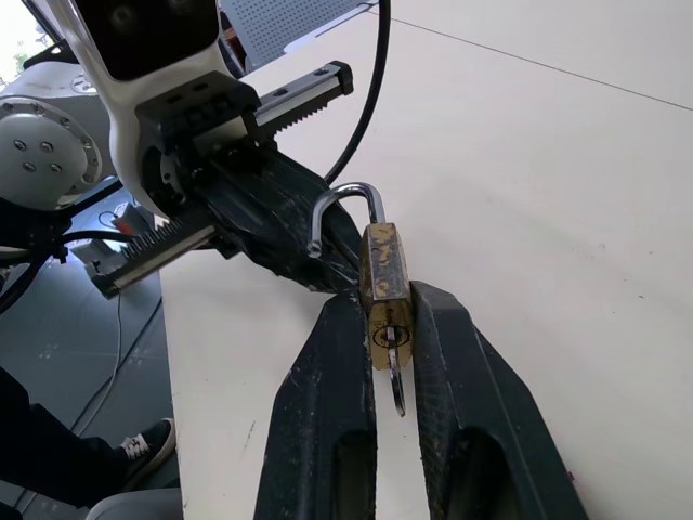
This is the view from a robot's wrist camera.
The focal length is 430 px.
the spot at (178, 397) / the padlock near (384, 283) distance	20.8 cm
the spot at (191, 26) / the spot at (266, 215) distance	7.0 cm
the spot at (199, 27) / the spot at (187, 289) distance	21.2 cm
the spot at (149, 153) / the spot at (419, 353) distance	12.2 cm
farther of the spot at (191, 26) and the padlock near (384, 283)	the spot at (191, 26)
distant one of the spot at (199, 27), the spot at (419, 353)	the spot at (199, 27)
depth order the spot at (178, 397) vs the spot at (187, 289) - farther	the spot at (187, 289)
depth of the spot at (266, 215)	13.0 cm
